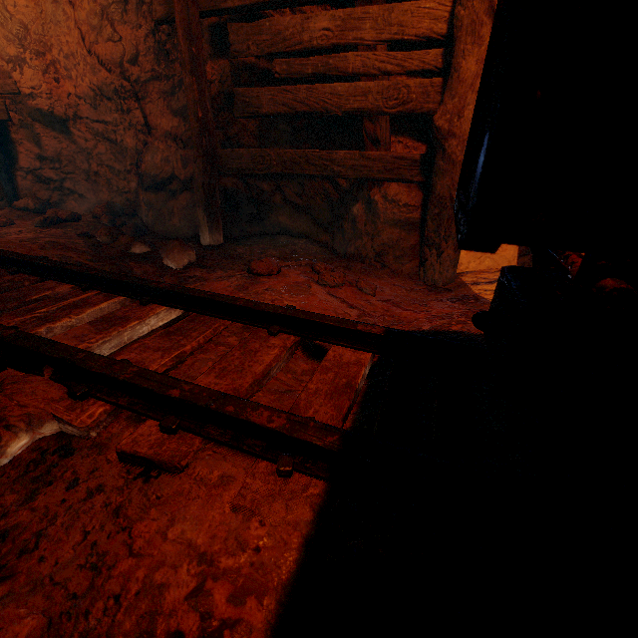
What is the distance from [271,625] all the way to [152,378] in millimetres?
806

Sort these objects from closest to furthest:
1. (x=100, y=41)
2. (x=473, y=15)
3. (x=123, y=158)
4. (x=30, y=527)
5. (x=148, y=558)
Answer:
1. (x=148, y=558)
2. (x=30, y=527)
3. (x=473, y=15)
4. (x=100, y=41)
5. (x=123, y=158)

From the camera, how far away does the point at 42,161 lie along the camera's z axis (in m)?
4.86

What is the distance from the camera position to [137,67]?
150 inches

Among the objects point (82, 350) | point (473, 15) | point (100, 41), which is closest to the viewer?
point (82, 350)

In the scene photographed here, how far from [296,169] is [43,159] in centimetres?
437

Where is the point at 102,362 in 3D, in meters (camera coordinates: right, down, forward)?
(-0.81, 0.16, 1.19)

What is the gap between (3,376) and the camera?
1.23 m

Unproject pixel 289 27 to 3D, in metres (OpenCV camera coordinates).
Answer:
(-0.26, -2.55, 2.79)

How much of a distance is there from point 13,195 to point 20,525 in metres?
5.99

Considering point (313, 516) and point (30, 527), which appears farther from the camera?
point (30, 527)

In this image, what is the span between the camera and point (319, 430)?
942mm

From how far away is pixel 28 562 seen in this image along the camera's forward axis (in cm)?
76

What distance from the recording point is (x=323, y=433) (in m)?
0.93

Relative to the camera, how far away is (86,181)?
16.5 ft

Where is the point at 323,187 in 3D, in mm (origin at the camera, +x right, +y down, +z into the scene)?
(53, -1549, 3770)

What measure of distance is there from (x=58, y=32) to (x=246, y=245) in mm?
3727

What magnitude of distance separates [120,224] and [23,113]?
220cm

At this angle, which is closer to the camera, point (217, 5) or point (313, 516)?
point (313, 516)

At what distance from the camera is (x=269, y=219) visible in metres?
4.20

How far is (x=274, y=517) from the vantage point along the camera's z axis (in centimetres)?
80

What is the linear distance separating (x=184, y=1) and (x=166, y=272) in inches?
94.4

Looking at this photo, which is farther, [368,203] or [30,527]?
[368,203]
